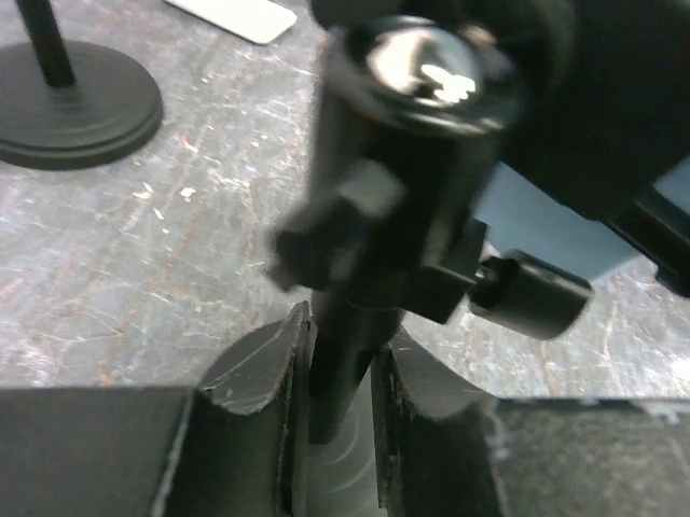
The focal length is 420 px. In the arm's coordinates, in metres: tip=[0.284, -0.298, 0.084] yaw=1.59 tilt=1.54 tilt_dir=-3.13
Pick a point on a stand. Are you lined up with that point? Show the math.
Stand: at (80, 105)
Going straight down, the gripper lands at: (316, 389)
Gap right in the image ≈ -0.155 m
Gap up in the image ≈ 0.153 m
Image right, in the arm's axes = (cos(yaw), sin(yaw)) = (cos(1.59), sin(1.59)) = (-0.019, 1.000)
Image up, in the arm's axes = (-sin(yaw), cos(yaw)) = (-1.000, -0.019)
Move = gap right · image right + gap up · image up = -0.155 · (-0.019, 1.000) + 0.153 · (-1.000, -0.019) = (-0.150, -0.158) m
New position = tip + move = (0.284, -0.298) + (-0.150, -0.158) = (0.134, -0.456) m
Length of the move = √((-0.150)² + (-0.158)²) = 0.218 m
Lined up (within 0.02 m)? 0.218 ≥ 0.02, so no
